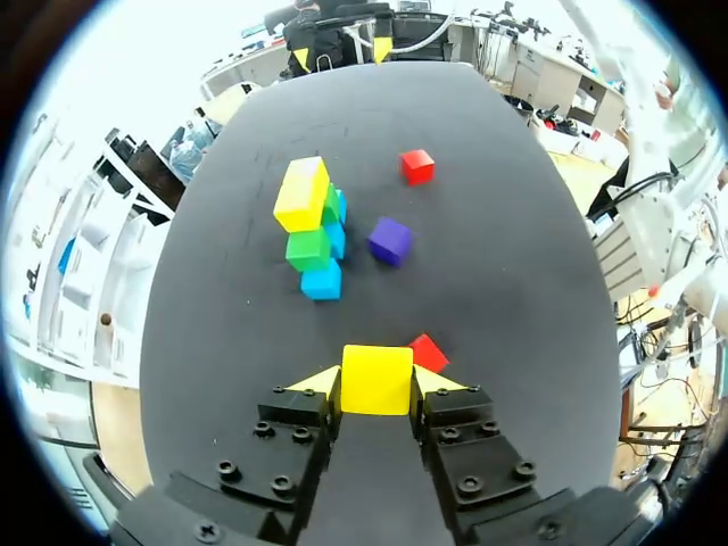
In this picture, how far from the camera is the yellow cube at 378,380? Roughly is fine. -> 10 centimetres
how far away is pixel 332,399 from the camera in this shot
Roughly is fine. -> 9 centimetres
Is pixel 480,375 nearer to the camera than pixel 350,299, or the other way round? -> pixel 480,375
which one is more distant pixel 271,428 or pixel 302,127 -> pixel 302,127
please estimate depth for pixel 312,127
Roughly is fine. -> 36 centimetres
